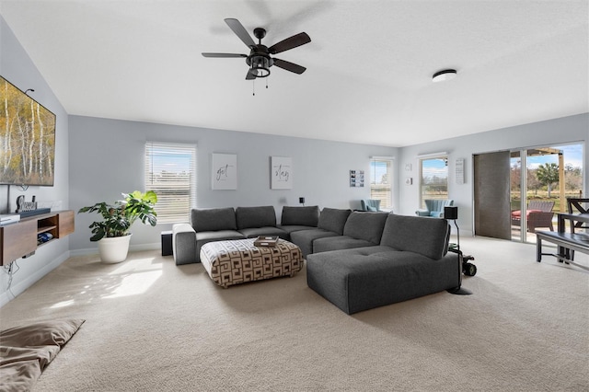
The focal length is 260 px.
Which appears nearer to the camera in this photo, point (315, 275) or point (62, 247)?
point (315, 275)

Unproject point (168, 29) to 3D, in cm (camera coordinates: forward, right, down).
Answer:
(305, -149, -197)

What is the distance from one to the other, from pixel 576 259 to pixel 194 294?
6034mm

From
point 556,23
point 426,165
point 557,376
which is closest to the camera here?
point 557,376

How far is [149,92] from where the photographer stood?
4230 millimetres

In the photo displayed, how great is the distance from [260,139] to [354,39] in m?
3.52

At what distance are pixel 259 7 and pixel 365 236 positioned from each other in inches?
125

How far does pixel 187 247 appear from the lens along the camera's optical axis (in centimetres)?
415

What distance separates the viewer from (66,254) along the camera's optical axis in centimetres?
452

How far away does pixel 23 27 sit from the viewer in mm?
2904

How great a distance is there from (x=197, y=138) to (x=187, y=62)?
219 centimetres

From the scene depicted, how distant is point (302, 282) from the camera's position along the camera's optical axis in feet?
10.8

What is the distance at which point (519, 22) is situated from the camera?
2.87 meters

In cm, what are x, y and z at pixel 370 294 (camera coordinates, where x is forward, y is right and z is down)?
(252, 74, 96)

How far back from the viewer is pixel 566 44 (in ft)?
10.5

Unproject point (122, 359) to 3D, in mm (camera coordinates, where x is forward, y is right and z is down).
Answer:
(1812, -1208, 1150)

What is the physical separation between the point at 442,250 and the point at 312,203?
4254 mm

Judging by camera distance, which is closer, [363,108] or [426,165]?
[363,108]

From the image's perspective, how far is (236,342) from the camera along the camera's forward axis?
200 cm

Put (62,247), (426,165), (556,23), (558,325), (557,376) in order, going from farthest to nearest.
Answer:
(426,165) → (62,247) → (556,23) → (558,325) → (557,376)

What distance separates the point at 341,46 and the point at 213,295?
11.4 feet

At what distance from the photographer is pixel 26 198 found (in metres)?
3.13

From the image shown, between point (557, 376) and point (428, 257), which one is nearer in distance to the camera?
point (557, 376)
